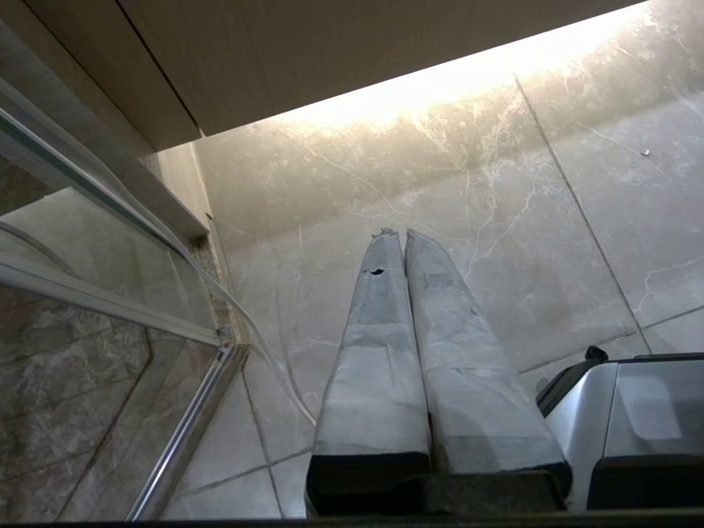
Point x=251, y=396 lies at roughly 69.7 cm from the camera.
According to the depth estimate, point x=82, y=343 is 69.6 cm from the camera.
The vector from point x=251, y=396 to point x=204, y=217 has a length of 27.8 cm.
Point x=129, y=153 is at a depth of 47.0 cm.
